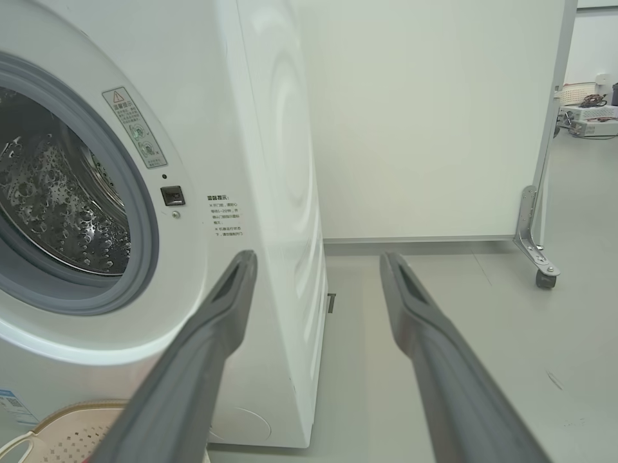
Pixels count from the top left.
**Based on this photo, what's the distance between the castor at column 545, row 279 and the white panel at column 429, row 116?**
~53.5 centimetres

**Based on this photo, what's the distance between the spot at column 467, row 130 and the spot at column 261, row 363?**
~79.7 centimetres

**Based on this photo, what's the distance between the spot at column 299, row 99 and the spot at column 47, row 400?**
~68.4 centimetres

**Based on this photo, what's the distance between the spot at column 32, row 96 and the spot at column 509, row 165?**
~101.2 centimetres

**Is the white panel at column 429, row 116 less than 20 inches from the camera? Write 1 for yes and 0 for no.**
0

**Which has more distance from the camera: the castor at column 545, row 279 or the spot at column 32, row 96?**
The castor at column 545, row 279

